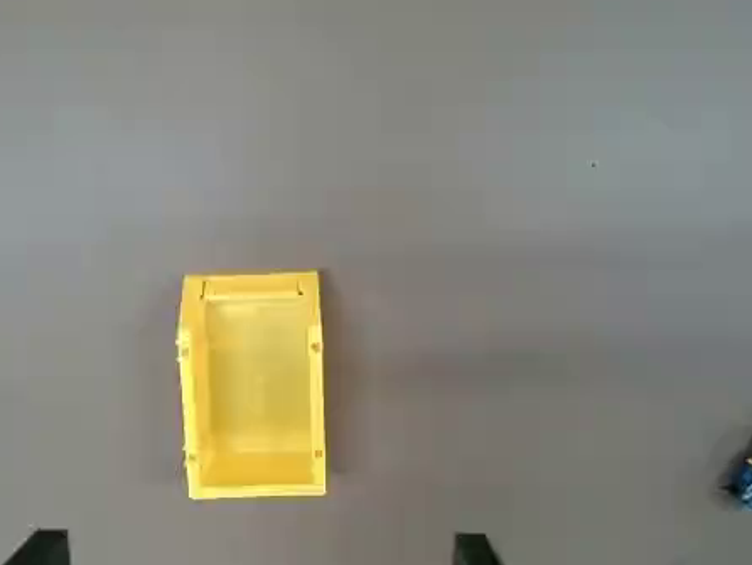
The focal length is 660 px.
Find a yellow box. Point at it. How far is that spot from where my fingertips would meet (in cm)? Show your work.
Where the fingertips would meet: pixel (265, 543), depth ≈ 15.6 cm
Yellow box: pixel (250, 329), depth ≈ 58.8 cm
Ahead = object depth - fingertip depth = 58.8 - 15.6 = 43.2 cm
Right of the fingertips ≈ -3.6 cm
Down from the fingertips ≈ -5.2 cm
Straight-line distance = sqrt(ahead^2 + right^2 + down^2) = sqrt(43.2^2 + (-3.6)^2 + (-5.2)^2) = 43.7 cm
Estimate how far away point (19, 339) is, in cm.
58.8
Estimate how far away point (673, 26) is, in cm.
54.4
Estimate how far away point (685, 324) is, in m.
0.592
